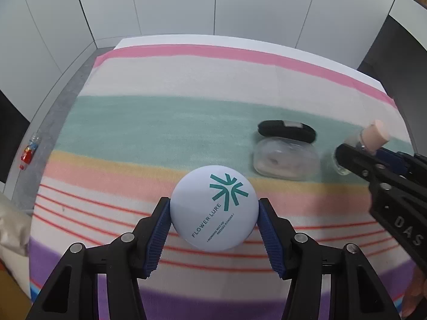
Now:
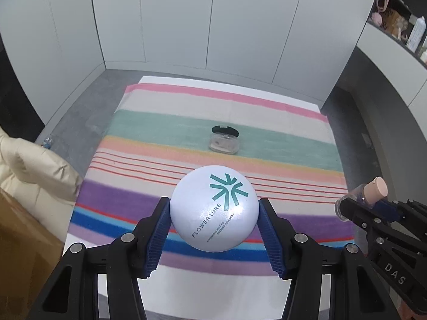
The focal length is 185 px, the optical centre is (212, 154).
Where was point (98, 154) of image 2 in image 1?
[44, 187]
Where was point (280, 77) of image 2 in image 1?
[304, 43]
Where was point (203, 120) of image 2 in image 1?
[230, 103]
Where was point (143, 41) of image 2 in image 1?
[136, 9]
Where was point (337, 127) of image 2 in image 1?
hidden
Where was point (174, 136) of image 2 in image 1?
[174, 143]
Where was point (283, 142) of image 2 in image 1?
hidden
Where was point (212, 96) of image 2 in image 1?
[240, 58]
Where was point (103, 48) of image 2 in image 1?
[92, 25]
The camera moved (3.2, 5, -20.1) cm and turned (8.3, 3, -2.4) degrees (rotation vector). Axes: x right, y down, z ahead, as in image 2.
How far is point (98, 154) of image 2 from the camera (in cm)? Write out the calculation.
In image 1: (44, 187)
Lens distortion: too large to triangulate
Depth by eye ≈ 32.7 cm
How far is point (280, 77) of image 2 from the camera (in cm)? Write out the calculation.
In image 1: (304, 43)
Lens distortion: too large to triangulate
Depth by eye ≈ 111.1 cm
